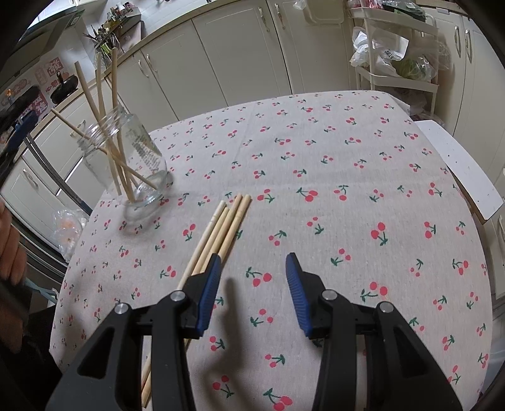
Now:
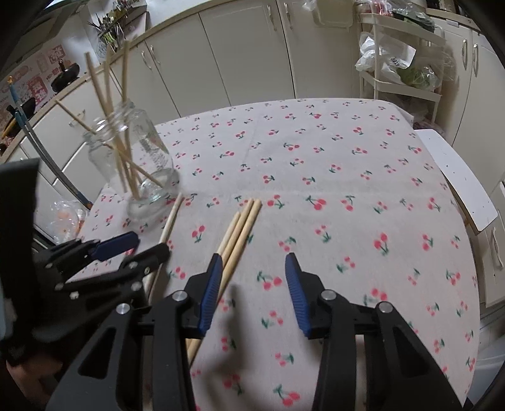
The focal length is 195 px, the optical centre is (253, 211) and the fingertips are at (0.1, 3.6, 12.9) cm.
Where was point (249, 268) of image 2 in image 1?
[238, 264]
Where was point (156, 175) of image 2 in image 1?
[151, 178]
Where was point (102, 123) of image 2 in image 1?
[96, 129]
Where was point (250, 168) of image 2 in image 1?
[241, 165]
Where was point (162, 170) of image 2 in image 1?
[157, 173]
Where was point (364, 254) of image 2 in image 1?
[360, 245]
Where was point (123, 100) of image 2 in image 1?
[114, 104]
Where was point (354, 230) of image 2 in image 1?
[349, 221]
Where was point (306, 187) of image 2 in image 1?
[297, 179]
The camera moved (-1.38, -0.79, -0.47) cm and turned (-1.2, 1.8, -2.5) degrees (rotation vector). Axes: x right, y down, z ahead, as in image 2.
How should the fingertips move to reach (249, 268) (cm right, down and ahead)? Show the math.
Same point in image 1: (238, 264)
Lens distortion: small
Without the rotation = (238, 264) rotated by (1.2, -1.8, 2.5) degrees = (230, 259)
Disparity in x = 230 - 249 = -19 px
Pixels from centre = 230 - 253 = -23 px
Depth = (focal length * move right - pixels from centre * move ahead) / disparity = (195 * (-1.38) - (-23) * (-0.47)) / (-19) = (-269.1 - 10.81) / (-19) = -279.91 / (-19) = 14.7 cm
Right of the camera = (x - centre x) * depth / focal length = (249 - 253) * 14.7 / 195 = -0.3 cm
Down from the camera = (y - centre y) * depth / focal length = (268 - 211) * 14.7 / 195 = 4.3 cm
Offset = (right, down, depth) - fingertips = (-0.3, 4.3, 14.7) - (0.1, 3.6, 12.9) = (-0.4, 0.7, 1.8) cm
Between the fingers? no
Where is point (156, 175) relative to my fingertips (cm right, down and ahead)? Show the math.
Same point in image 1: (151, 178)
Lens distortion: too large to triangulate
Depth by eye ~ 20.1 cm
Right of the camera ~ -11.2 cm
Down from the camera ~ -4.2 cm
Offset = (right, down, depth) - fingertips = (-11.2, -4.2, 20.1) - (0.1, 3.6, 12.9) = (-11.3, -7.8, 7.2) cm
Between the fingers? no
